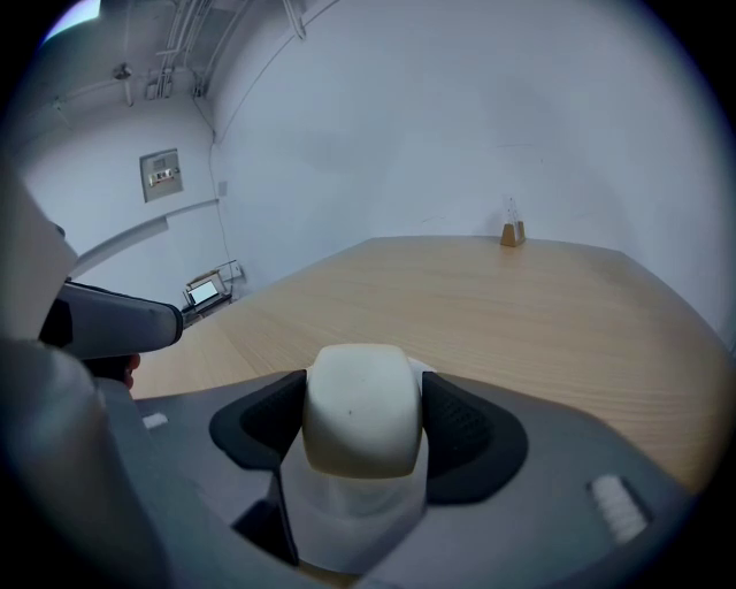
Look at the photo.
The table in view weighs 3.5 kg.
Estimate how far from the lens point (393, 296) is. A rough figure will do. 11 inches.
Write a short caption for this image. Gripper holding an off-white object
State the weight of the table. 3.5 kg
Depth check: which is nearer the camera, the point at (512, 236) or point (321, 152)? The point at (512, 236).
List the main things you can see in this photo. gripper, off-white object, wooden table, small brown object, screen, white walls, pipes
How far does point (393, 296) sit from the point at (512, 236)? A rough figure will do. 15 inches.
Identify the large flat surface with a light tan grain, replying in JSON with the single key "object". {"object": "wooden table"}
